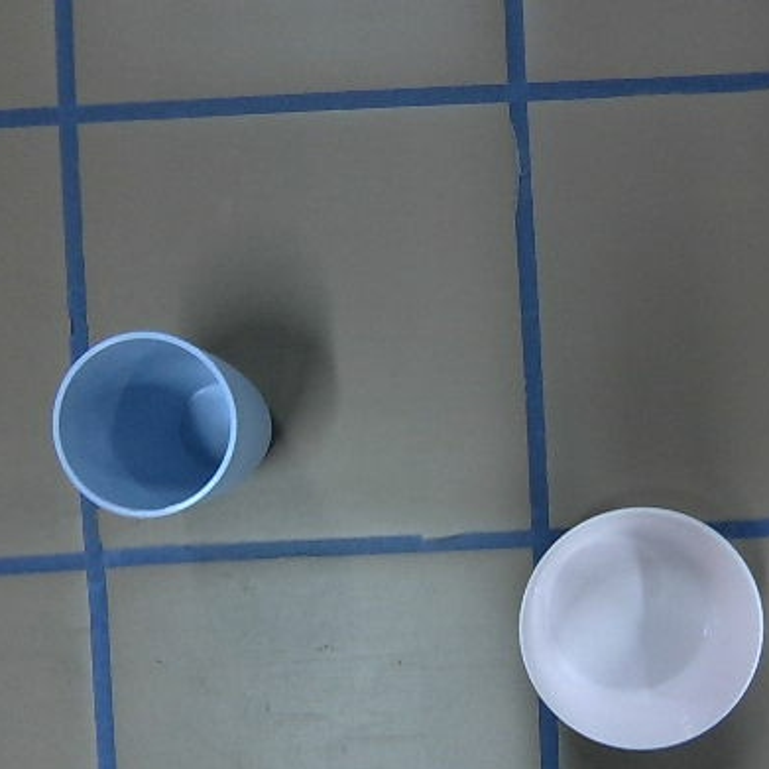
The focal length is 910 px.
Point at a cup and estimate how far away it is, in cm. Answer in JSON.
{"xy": [162, 427], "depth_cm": 46.8}
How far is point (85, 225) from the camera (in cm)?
47.7
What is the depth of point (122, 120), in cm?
47.5
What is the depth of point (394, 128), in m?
0.47
